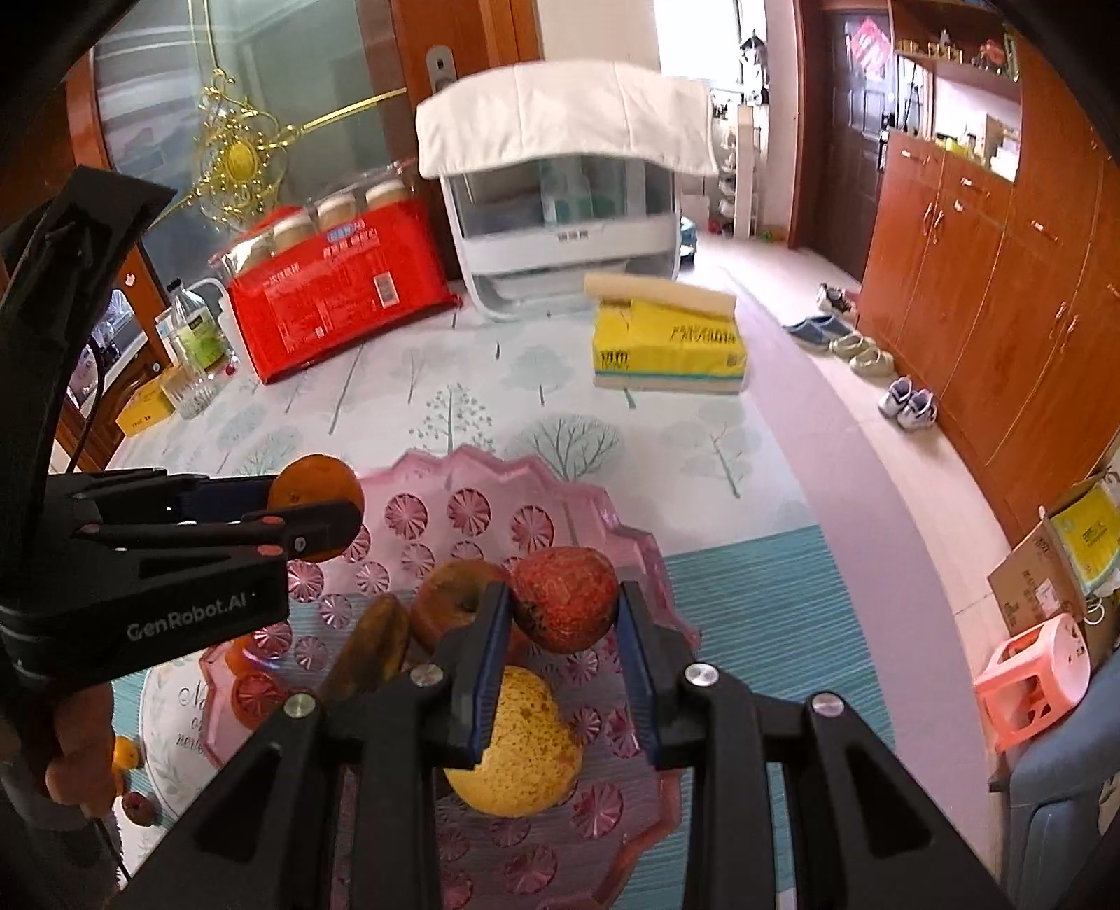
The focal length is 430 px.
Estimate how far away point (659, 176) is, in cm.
36.2
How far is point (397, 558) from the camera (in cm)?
26.2
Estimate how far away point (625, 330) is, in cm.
35.2
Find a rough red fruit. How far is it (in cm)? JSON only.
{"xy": [565, 589], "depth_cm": 10.7}
